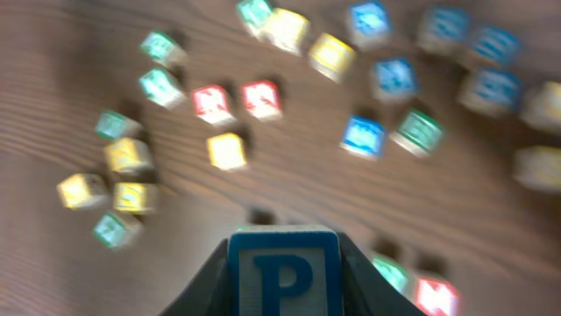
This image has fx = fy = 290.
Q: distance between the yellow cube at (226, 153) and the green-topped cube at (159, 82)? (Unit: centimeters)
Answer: Close to 12 centimeters.
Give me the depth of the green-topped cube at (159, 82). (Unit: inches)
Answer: Looks like 13 inches.
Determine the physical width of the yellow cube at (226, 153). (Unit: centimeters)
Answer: Roughly 4 centimeters.
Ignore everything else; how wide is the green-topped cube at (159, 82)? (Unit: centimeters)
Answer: Just about 4 centimeters.
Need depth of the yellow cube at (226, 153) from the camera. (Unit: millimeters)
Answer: Depth: 301 millimeters.
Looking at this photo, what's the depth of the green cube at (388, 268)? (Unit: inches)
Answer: I'd estimate 10 inches.
